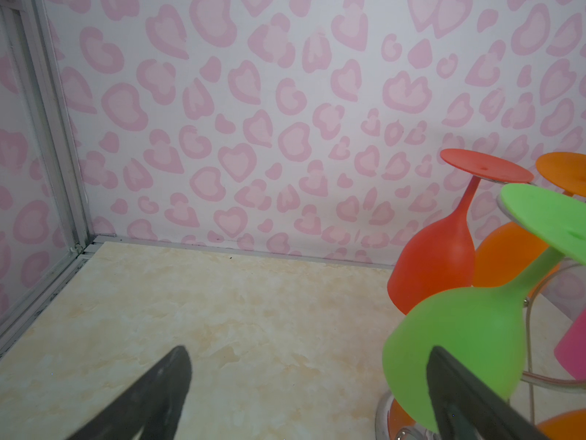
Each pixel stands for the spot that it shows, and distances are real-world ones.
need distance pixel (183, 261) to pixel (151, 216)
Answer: That's roughly 12.1 cm.
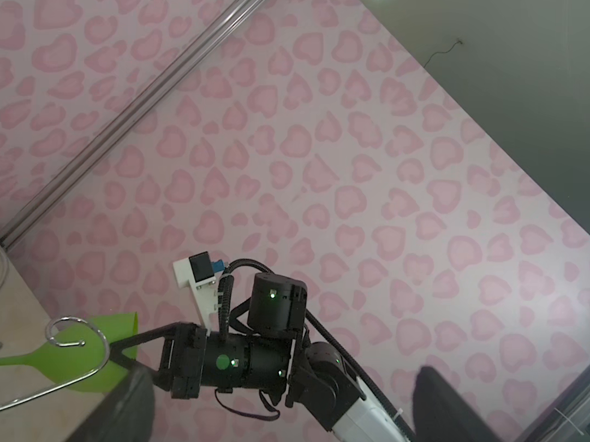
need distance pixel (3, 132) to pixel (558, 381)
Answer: That's roughly 112.0 cm.
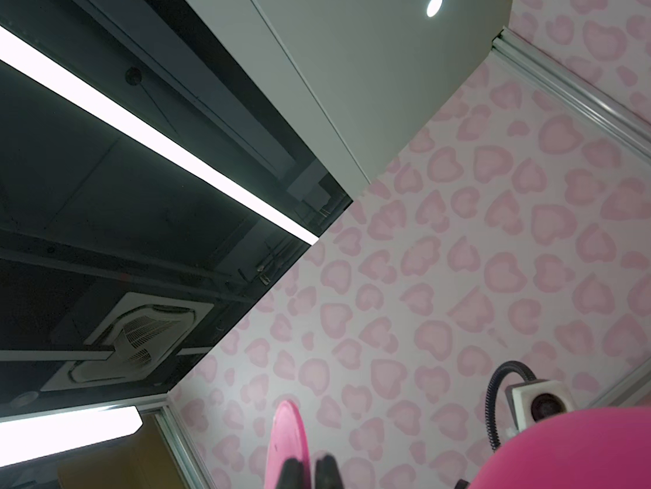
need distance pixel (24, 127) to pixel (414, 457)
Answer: That's roughly 248.1 cm.
